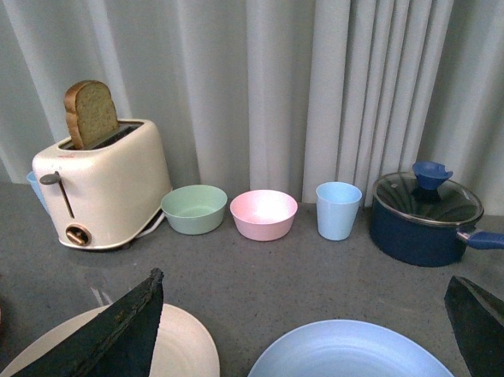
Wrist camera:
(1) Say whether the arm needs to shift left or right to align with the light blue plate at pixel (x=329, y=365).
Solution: Right.
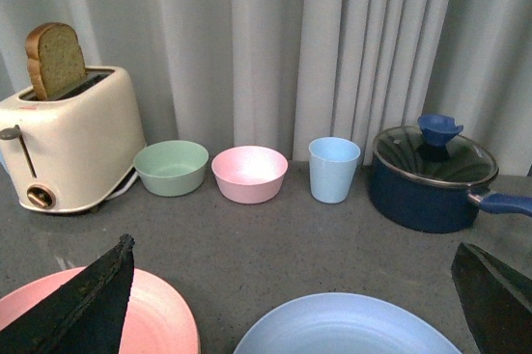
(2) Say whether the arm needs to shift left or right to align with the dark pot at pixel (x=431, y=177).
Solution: Right.
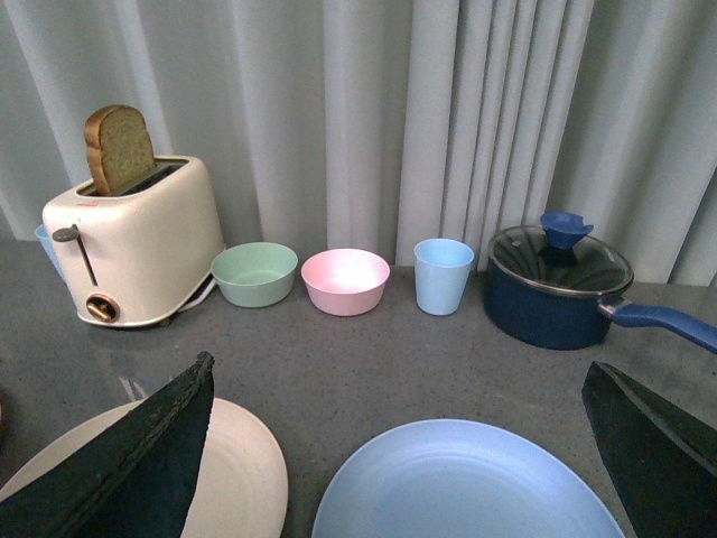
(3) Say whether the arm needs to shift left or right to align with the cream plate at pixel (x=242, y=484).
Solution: Left.
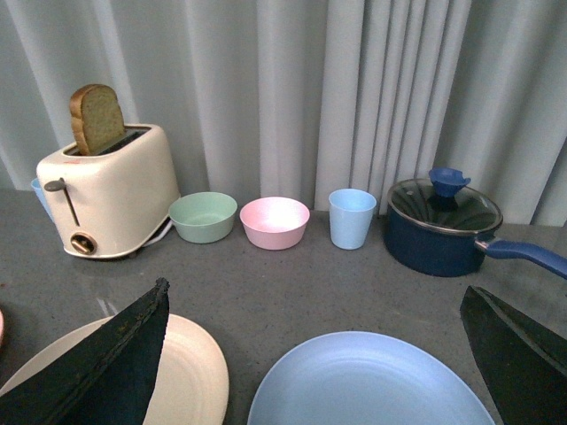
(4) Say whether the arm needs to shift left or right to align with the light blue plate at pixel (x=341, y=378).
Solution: Right.
